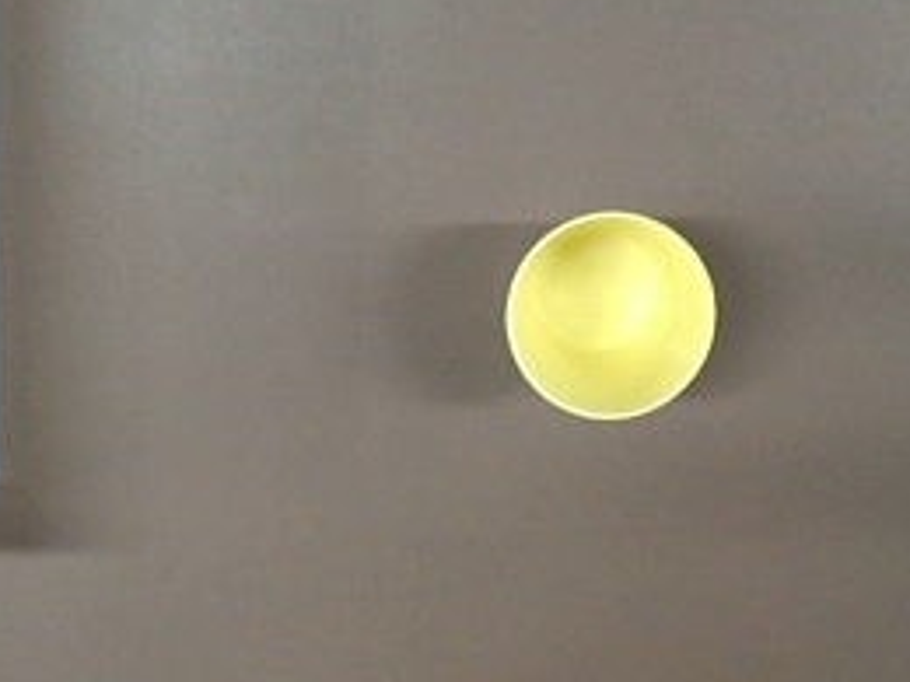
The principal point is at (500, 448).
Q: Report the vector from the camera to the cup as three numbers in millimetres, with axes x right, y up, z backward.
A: (46, 59, -573)
